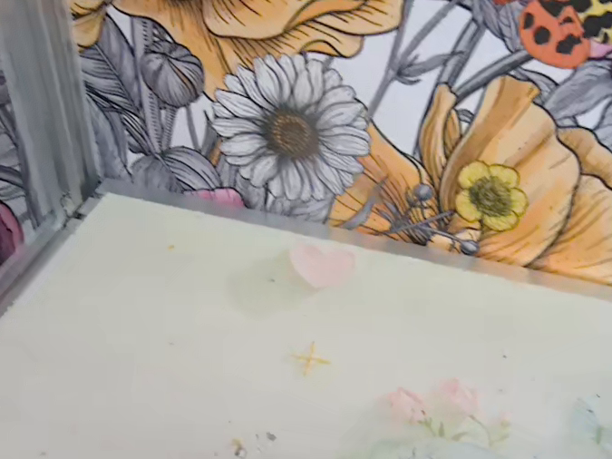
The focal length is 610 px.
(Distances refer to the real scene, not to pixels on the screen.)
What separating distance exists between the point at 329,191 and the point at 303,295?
0.114 meters

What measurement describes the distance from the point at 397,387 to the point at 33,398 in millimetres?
221

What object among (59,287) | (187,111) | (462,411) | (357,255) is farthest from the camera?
(187,111)

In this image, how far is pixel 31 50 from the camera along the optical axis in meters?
0.508

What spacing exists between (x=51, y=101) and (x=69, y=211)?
8.5 cm

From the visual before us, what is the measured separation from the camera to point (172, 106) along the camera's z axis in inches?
21.09

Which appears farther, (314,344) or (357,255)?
(357,255)

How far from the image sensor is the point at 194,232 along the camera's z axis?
505 mm

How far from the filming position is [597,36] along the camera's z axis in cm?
41.2

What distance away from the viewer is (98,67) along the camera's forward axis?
53.5cm

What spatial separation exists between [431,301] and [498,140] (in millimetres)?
128

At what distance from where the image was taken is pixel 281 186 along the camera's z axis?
0.549m

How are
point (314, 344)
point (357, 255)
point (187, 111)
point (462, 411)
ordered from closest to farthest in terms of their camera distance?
point (462, 411)
point (314, 344)
point (357, 255)
point (187, 111)

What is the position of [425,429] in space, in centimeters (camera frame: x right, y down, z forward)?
(7.5, 11.7, 36.5)

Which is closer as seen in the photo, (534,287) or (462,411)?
(462,411)

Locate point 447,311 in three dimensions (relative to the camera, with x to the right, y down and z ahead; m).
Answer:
(0.107, 0.058, 0.447)

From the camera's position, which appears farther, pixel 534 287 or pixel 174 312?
pixel 534 287

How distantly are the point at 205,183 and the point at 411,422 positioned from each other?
11.55 inches

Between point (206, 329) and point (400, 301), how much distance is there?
0.468 ft

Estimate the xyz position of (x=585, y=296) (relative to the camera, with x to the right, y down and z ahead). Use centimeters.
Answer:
(22.8, 5.1, 47.3)

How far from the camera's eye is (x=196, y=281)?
46.2 cm

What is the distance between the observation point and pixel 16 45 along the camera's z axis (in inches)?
19.69

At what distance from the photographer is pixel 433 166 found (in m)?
0.497
